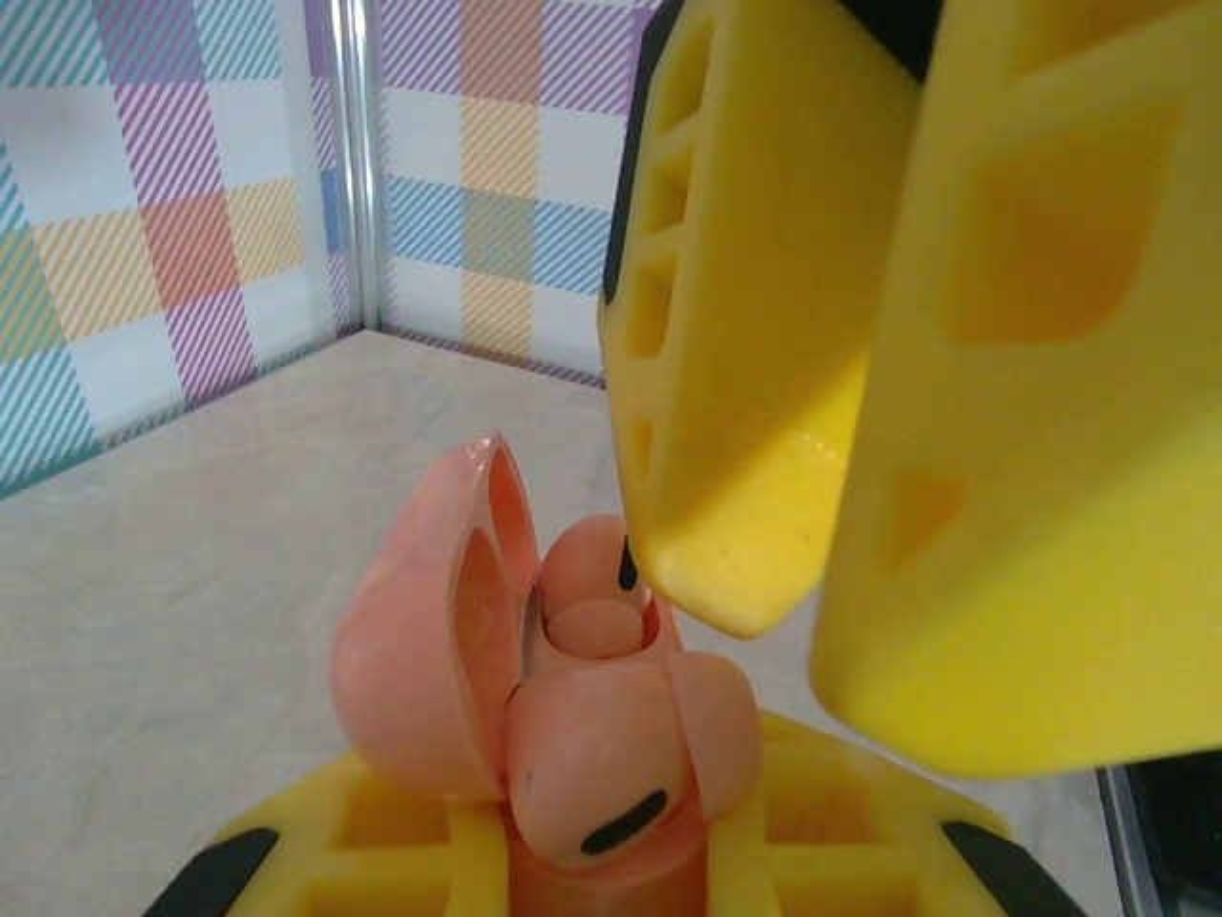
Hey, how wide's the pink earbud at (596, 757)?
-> 14mm
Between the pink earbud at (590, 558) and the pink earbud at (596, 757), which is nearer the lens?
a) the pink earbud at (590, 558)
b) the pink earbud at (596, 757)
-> b)
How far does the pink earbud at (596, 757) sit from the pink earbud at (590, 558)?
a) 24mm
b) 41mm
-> b)
